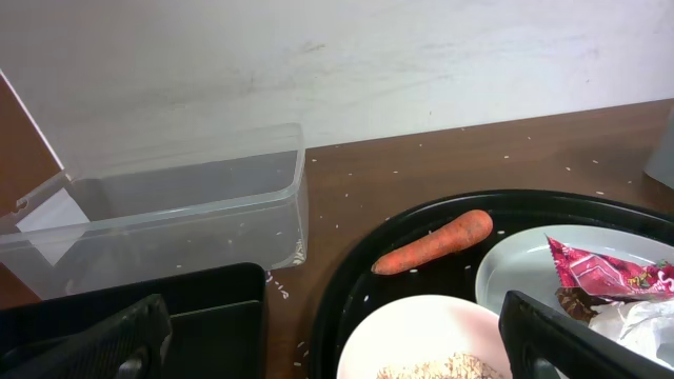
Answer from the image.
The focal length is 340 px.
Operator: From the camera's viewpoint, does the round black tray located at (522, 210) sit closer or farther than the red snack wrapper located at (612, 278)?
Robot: farther
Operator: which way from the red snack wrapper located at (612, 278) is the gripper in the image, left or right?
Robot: left
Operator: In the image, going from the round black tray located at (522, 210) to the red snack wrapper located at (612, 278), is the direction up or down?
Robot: down
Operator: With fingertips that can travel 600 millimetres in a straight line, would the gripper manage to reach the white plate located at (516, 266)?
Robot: yep
